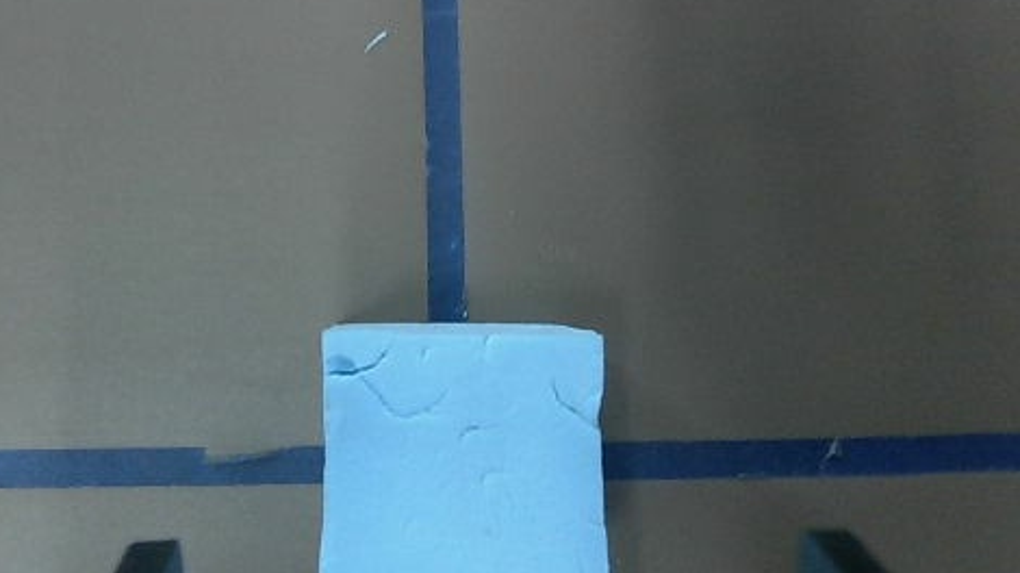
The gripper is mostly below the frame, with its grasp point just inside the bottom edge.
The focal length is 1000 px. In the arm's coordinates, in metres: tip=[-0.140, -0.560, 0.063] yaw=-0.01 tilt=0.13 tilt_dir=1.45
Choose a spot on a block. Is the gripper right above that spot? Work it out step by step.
Block: pixel (465, 524)
Where the gripper would land: (462, 479)
Error right in the picture ≈ 0.000 m
Error up in the picture ≈ -0.009 m
Picture right, in the arm's axes = (cos(yaw), sin(yaw)) = (cos(-0.01), sin(-0.01)) = (1.000, -0.010)
Picture up, in the arm's axes = (-sin(yaw), cos(yaw)) = (0.010, 1.000)
Move = error right · picture right + error up · picture up = 0.000 · (1.000, -0.010) + (-0.009) · (0.010, 1.000) = (0.000, -0.009) m
Target = tip + move = (-0.140, -0.560) + (0.000, -0.009) = (-0.140, -0.569) m
Length of the move = √(0.000² + (-0.009)²) = 0.009 m
Lined up (within 0.02 m)? 0.009 < 0.02, so yes
